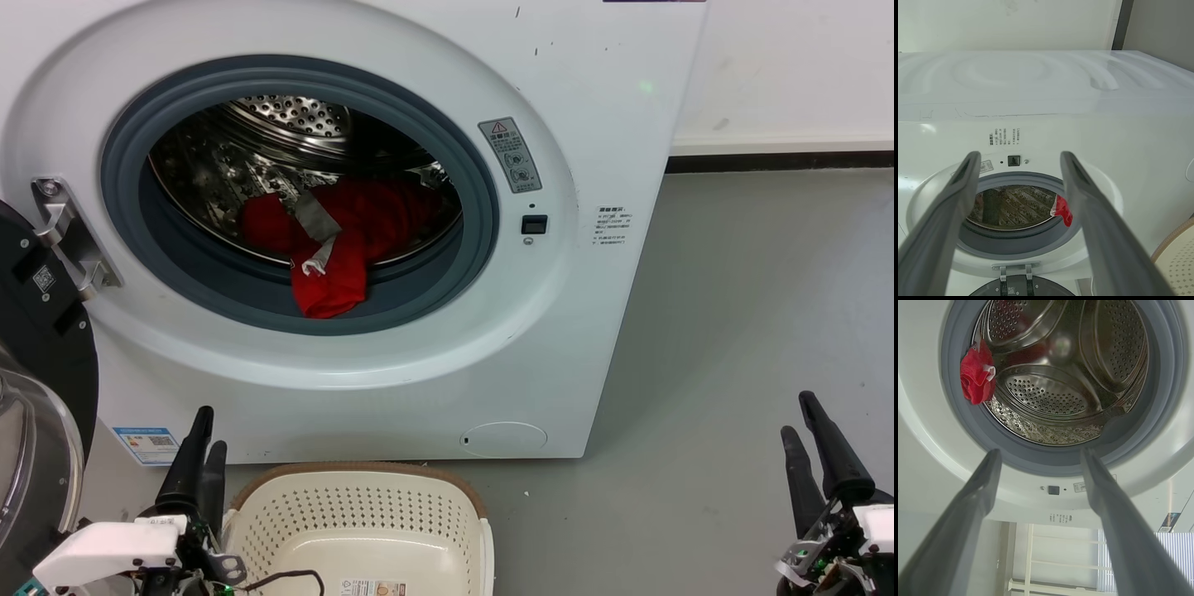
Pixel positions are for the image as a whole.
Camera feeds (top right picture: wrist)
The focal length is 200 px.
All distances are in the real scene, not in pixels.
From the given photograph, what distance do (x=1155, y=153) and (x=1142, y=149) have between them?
0.031 meters

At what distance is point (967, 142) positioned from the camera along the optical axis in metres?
0.301

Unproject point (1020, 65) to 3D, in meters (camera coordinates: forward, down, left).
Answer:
(0.533, -0.219, 0.069)

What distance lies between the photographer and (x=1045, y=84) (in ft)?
1.361

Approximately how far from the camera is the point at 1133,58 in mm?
684

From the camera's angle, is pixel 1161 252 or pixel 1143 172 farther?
pixel 1161 252

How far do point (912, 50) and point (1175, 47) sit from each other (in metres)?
0.908

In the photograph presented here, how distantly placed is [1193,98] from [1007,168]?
0.368 meters

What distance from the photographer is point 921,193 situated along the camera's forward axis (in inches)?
14.18

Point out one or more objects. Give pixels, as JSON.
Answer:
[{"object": "clothes", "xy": [1063, 207]}]

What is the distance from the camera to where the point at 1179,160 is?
0.421 meters

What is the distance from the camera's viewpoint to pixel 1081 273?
656mm

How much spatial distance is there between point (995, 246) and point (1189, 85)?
0.632 m

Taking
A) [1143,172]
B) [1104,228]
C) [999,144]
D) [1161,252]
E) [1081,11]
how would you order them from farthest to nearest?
[1081,11]
[1161,252]
[1143,172]
[999,144]
[1104,228]

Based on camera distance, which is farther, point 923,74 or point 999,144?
point 923,74

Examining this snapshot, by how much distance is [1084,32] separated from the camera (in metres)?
0.824

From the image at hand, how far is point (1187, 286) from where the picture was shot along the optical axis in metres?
0.538

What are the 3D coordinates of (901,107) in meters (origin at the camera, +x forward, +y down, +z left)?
(0.288, -0.064, 0.225)
